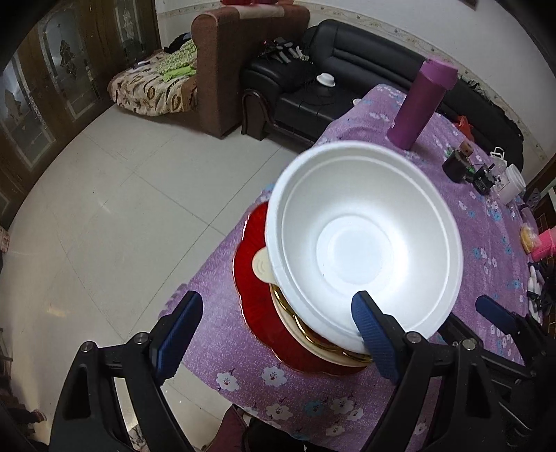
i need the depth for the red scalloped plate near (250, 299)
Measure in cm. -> The camera is 17.1cm from the red scalloped plate near (250, 299).
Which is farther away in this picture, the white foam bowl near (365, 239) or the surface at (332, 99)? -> The surface at (332, 99) sits farther back.
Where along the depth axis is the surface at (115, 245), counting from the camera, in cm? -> Looks like 100.3cm.
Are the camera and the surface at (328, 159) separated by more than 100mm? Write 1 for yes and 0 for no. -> 1
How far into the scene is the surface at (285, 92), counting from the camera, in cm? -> It's roughly 102.7cm from the lens.
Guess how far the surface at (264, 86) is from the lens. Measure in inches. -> 40.1in from the camera.
